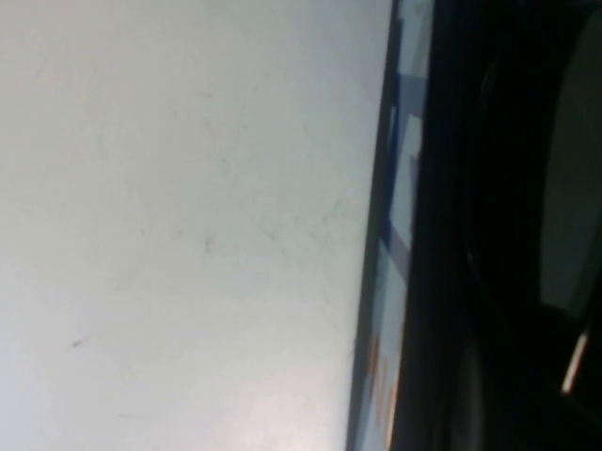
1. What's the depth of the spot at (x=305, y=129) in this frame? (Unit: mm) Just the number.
130
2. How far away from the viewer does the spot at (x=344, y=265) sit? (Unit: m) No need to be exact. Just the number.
0.14
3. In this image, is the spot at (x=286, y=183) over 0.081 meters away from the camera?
yes
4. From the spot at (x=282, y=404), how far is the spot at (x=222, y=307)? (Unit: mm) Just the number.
31
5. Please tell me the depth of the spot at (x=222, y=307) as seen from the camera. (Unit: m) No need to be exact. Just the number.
0.14
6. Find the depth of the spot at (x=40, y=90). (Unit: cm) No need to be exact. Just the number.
13
